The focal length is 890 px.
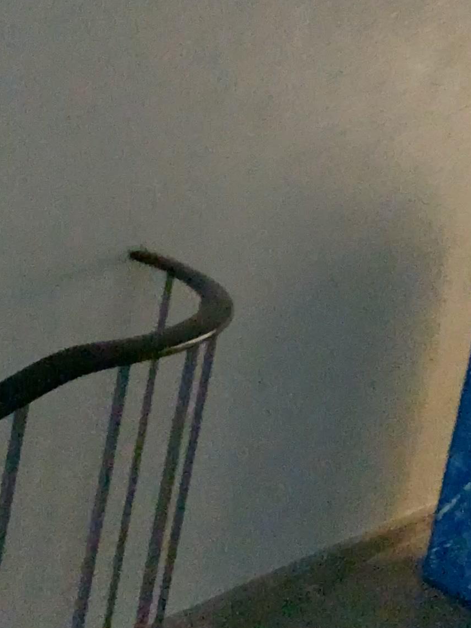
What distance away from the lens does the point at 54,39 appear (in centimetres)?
138

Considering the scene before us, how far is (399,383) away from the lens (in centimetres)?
264

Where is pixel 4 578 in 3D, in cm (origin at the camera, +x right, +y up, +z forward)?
(-42, -48, 167)

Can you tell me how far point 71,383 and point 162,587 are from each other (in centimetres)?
62

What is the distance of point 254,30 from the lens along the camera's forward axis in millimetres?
1732

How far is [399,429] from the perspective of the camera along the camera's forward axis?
8.95 ft

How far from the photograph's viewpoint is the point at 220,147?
5.78 feet

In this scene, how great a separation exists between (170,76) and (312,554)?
1.45 m

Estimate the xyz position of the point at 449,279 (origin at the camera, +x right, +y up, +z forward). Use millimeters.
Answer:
(643, 103, 2678)

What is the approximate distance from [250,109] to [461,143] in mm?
950

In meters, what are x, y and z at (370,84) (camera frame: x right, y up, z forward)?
(0.32, 0.55, 2.09)

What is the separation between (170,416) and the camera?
5.53 feet

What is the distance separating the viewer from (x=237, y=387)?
202 centimetres

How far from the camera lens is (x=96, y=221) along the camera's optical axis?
1561mm

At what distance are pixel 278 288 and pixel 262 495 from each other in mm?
538

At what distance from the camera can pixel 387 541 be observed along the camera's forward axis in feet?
8.97
